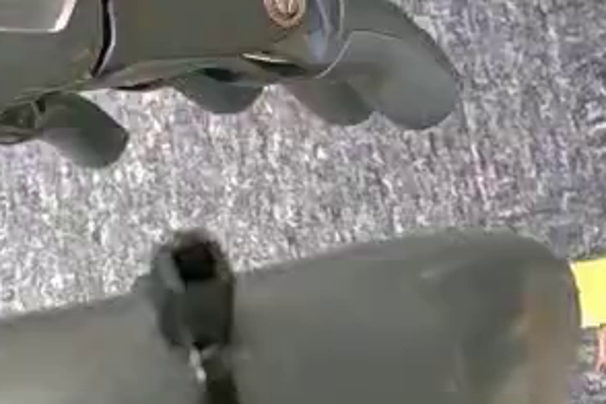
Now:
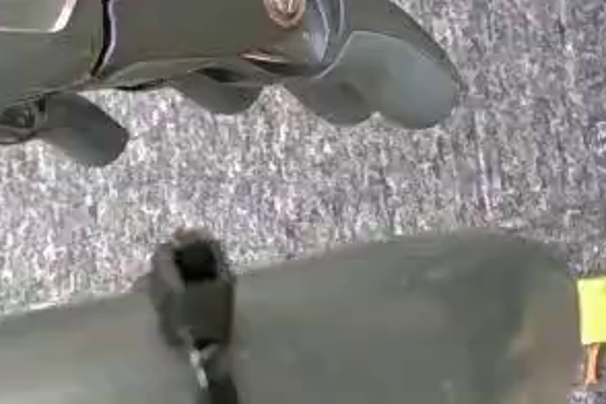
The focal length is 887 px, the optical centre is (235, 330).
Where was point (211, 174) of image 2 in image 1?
[209, 189]
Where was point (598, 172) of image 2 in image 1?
[592, 153]
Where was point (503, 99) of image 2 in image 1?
[491, 90]
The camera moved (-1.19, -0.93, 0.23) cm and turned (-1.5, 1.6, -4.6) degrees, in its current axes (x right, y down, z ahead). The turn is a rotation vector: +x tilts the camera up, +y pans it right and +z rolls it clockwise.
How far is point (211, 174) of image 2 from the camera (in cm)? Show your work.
Same point in image 1: (209, 189)
Lens distortion: small
Without the rotation = (209, 189) rotated by (1.5, -1.6, 4.6) degrees = (196, 162)
Disparity in x = 196 − 211 = -15 px
Pixels from centre = 196 − 235 = -39 px
Depth = (focal length × move right − pixels from centre × move ahead) / disparity = (887 × (-1.19) − (-39) × 0.23) / (-15) = (-1055.53 − (-8.97)) / (-15) = -1046.56 / (-15) = 69.8 cm
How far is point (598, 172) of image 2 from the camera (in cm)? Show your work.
Same point in image 1: (592, 153)
Lens distortion: small
Without the rotation = (592, 153) rotated by (1.5, -1.6, 4.6) degrees = (579, 159)
Disparity in x = 579 − 598 = -19 px
Pixels from centre = 579 − 235 = 344 px
Depth = (focal length × move right − pixels from centre × move ahead) / disparity = (887 × (-1.19) − 344 × 0.23) / (-19) = (-1055.53 − 79.12) / (-19) = -1134.65 / (-19) = 59.7 cm
